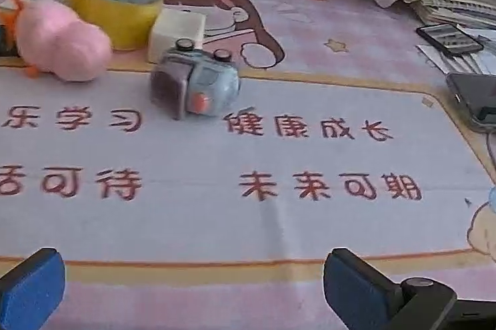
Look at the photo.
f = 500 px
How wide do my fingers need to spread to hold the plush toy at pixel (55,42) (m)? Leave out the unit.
0.050
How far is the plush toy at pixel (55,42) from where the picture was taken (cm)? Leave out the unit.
35.5
